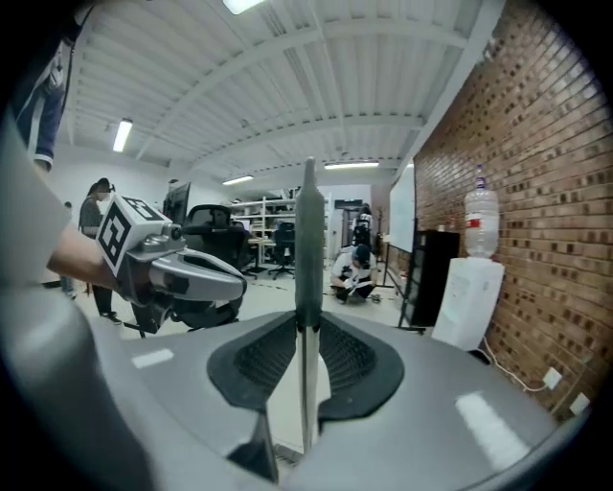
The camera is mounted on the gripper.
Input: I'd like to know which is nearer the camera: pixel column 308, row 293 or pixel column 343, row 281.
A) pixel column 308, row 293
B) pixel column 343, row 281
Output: A
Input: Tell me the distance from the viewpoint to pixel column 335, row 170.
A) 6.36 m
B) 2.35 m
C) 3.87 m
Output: C
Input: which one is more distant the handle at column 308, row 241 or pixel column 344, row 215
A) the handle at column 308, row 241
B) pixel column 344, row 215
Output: B
